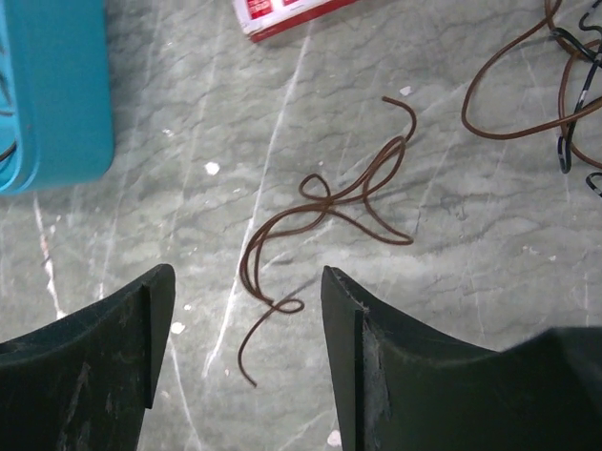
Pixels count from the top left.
Input: Would the teal bin @ 37,80 have to move leftward in the picture to reach its centre?
Output: No.
Input: Pushing it toward the image centre, which direction does the teal bin @ 37,80 go: right or left?
Output: Right.
